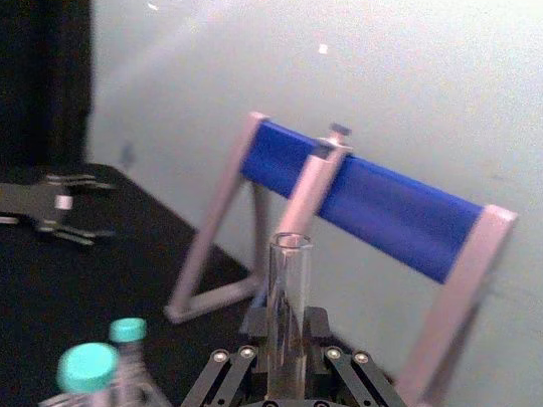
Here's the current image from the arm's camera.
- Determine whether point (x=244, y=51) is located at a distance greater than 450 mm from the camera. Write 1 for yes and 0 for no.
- 1
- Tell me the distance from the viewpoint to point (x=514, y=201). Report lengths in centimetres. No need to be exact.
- 39 cm
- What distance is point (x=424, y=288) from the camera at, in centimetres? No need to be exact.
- 46 cm
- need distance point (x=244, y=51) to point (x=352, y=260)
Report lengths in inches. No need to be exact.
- 14 in
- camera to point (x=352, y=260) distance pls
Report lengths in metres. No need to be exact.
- 0.53 m
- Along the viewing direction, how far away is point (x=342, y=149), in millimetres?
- 372 mm
